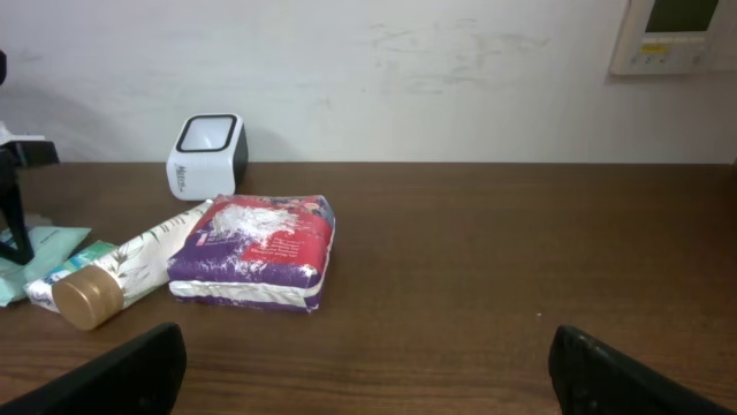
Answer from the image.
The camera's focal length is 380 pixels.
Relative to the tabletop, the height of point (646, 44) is 18.4 centimetres.
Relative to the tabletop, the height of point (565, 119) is 7.4 centimetres.
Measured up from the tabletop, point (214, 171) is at 4.4 centimetres.
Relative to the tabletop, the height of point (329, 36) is 19.6 centimetres.
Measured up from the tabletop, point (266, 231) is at 6.2 centimetres.
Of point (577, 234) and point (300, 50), point (577, 234) is lower.
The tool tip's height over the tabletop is 17.2 centimetres.
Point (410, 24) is 21.0 centimetres above the tabletop.
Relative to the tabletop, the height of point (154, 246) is 4.4 centimetres.
